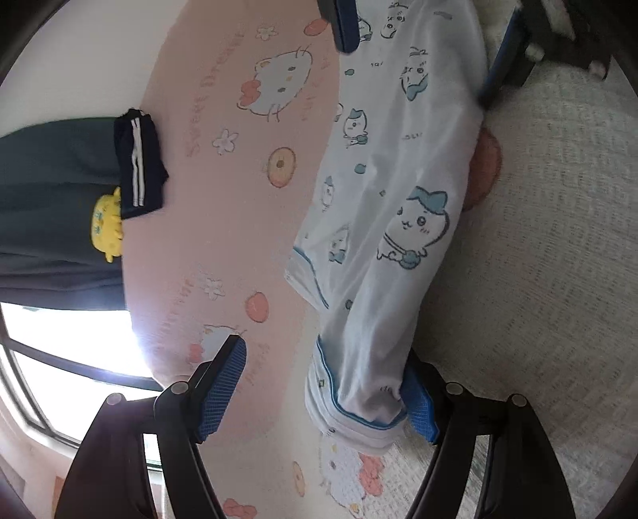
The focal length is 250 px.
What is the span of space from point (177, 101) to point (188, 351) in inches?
22.10

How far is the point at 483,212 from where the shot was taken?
9.6cm

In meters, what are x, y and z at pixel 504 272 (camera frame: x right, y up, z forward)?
(0.082, -0.001, 0.084)

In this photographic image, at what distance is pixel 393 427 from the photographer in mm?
91

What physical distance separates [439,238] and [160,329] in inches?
23.26

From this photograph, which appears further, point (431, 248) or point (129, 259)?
point (129, 259)

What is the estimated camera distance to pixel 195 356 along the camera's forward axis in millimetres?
508

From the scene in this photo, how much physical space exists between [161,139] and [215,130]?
0.435ft

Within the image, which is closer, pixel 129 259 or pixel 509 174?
pixel 509 174

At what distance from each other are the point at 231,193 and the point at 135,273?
0.288m

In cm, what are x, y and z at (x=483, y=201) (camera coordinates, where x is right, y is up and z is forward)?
(8.1, 3.3, 9.6)

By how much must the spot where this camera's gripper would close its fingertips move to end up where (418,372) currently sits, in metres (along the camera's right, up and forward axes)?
(0.039, -0.005, -0.047)

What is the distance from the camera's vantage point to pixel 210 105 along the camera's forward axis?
0.372 metres

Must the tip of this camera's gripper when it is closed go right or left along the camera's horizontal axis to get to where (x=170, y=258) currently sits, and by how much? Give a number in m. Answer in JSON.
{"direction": "left", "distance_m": 0.305}

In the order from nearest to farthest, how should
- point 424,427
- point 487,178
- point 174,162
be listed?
1. point 424,427
2. point 487,178
3. point 174,162

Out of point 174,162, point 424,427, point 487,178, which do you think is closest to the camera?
point 424,427

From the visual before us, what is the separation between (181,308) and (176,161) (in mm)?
311

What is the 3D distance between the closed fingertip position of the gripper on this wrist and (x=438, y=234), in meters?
0.082

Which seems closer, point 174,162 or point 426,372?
point 426,372

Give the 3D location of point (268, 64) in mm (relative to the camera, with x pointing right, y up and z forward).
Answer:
(-91, 390, 341)

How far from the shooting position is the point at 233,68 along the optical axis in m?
0.347

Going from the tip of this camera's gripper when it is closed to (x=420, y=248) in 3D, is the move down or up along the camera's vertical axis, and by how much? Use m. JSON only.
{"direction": "up", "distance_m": 0.042}

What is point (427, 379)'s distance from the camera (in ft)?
0.259

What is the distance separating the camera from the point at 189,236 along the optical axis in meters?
0.448

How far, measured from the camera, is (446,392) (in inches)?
2.74

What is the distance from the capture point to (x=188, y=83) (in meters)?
0.354

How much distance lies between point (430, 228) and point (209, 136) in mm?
466
